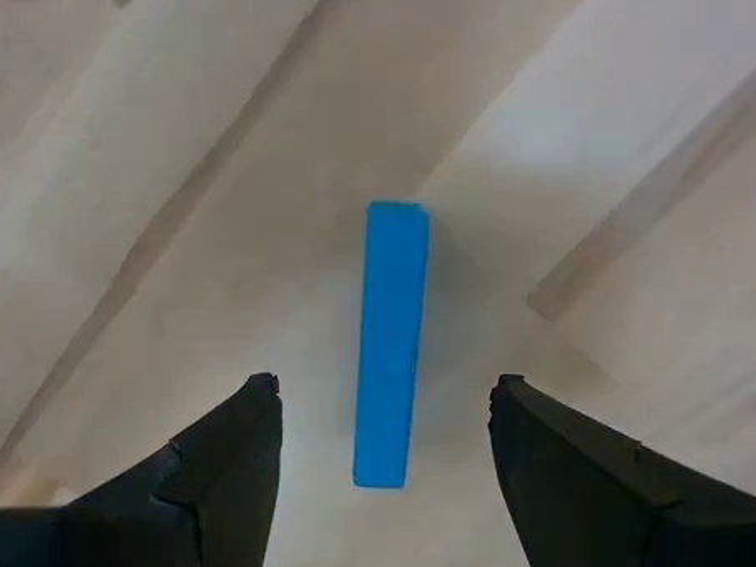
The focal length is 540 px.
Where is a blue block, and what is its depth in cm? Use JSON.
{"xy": [397, 221], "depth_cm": 12.9}
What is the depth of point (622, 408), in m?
0.165
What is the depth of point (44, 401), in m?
0.175
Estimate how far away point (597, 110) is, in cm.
14.0
